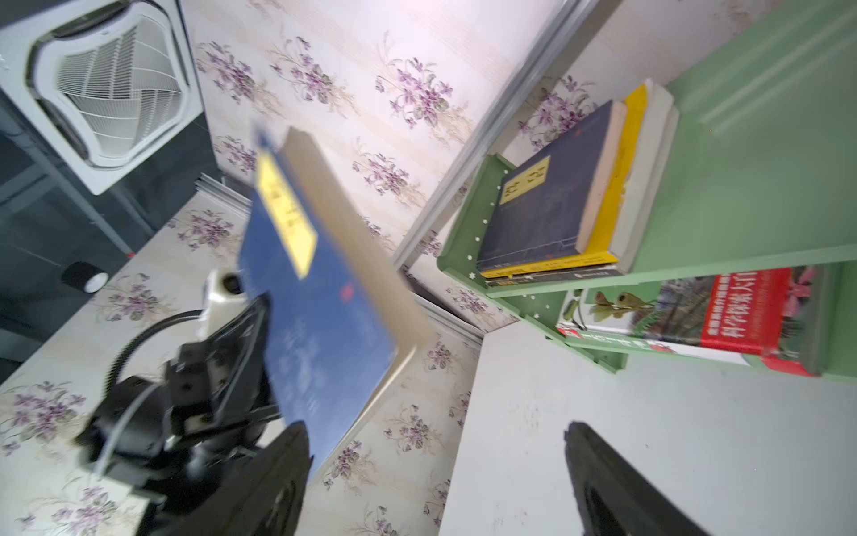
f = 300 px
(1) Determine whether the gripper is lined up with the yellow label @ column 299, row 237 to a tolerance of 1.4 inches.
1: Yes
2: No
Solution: 2
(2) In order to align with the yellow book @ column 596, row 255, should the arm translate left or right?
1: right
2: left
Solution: 1
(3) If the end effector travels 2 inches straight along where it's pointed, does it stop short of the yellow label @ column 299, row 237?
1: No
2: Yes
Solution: 2
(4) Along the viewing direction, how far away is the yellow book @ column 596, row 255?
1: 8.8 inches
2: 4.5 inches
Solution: 1
